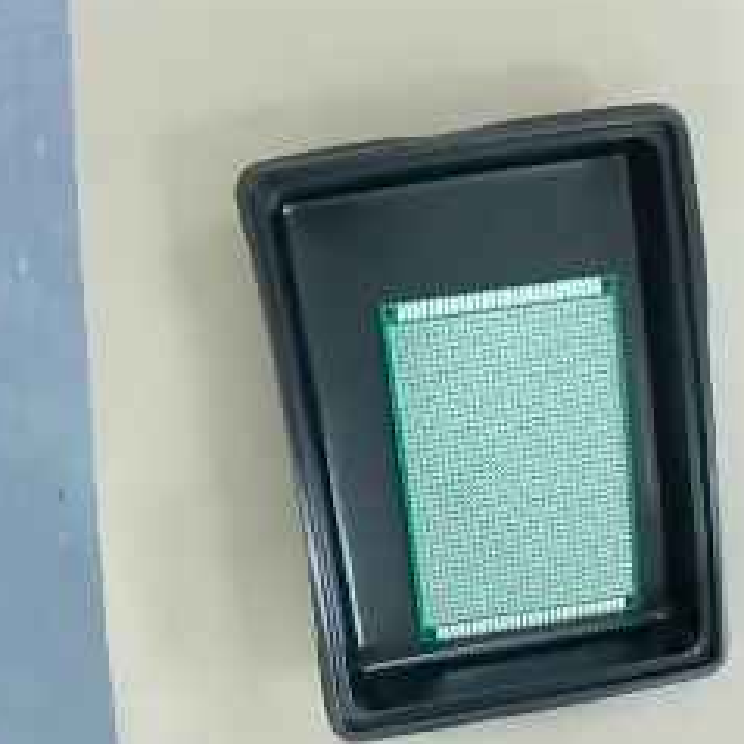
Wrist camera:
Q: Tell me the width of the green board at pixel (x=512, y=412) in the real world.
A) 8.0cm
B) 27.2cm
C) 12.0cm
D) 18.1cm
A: A
